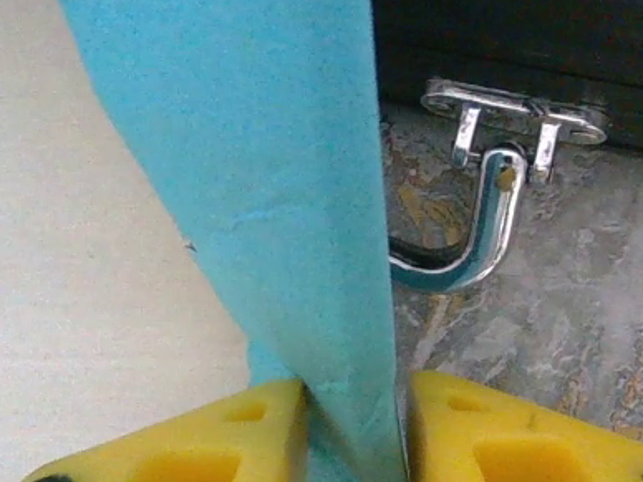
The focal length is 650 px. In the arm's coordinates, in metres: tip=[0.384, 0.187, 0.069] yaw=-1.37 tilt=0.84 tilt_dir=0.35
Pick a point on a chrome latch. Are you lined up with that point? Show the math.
Chrome latch: pixel (514, 118)
Spot straight below the gripper: (357, 406)
Error right in the image: about 0.029 m
Error up in the image: about 0.050 m
Image right, in the arm's axes = (cos(yaw), sin(yaw)) = (cos(-1.37), sin(-1.37)) = (0.199, -0.980)
Image up, in the arm's axes = (-sin(yaw), cos(yaw)) = (0.980, 0.199)
Move = error right * image right + error up * image up = 0.029 * (0.199, -0.980) + 0.050 * (0.980, 0.199) = (0.055, -0.018) m
Goal = tip + move = (0.384, 0.187) + (0.055, -0.018) = (0.439, 0.169) m
Length of the move = sqrt(0.055^2 + (-0.018)^2) = 0.058 m
Lined up (within 0.02 m)? 0.058 >= 0.02, so no
